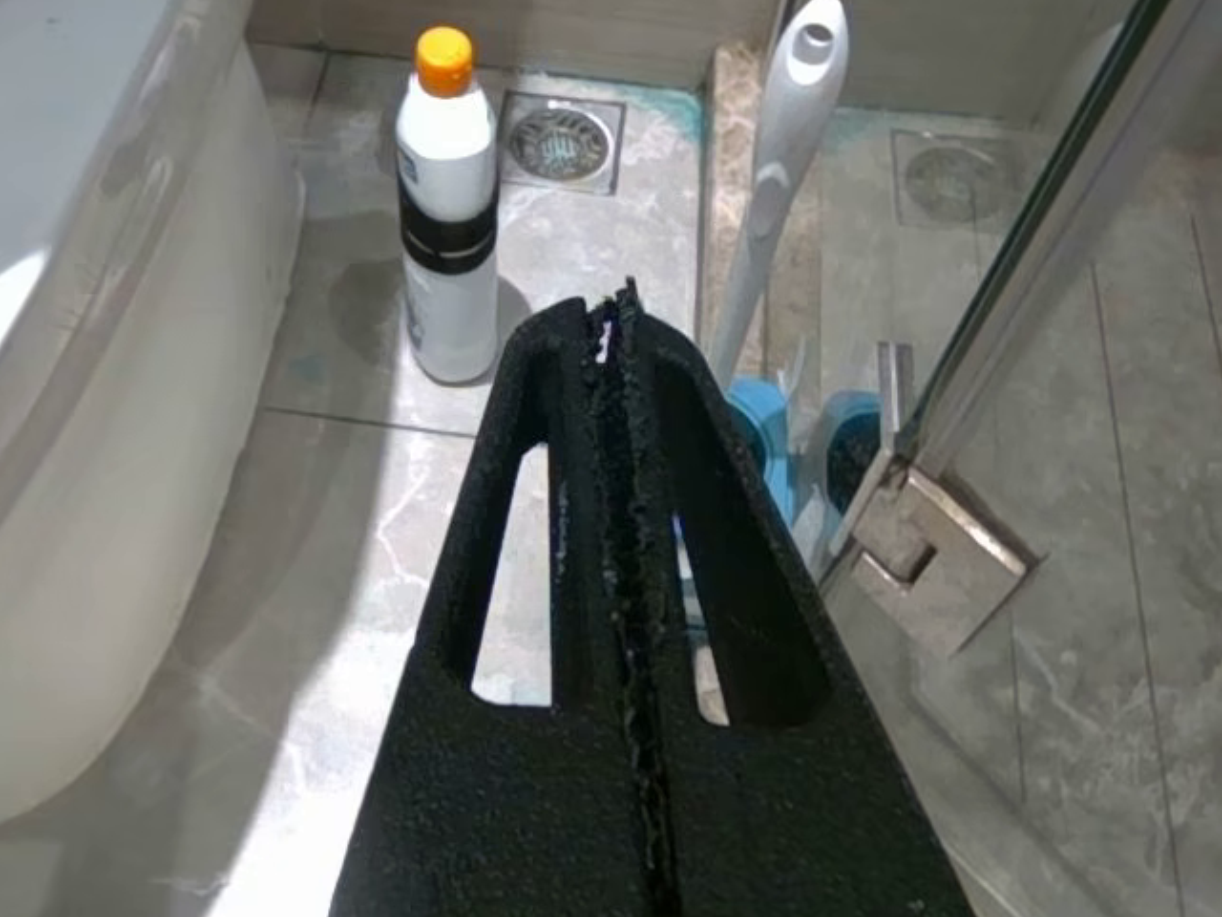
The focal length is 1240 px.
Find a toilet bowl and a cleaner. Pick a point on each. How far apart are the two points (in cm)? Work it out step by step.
Toilet bowl: at (14, 153), depth ≈ 46.5 cm
Cleaner: at (447, 213), depth ≈ 74.7 cm
Gap across the image ≈ 15.9 cm
Depth gap = 74.7 − 46.5 = 28.2 cm
Distance = √(gap across the image² + depth gap²) = √(15.9² + 28.2²) = 32.4 cm
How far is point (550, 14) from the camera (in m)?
1.010
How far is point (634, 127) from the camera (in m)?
1.037
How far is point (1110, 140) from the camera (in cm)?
32.8
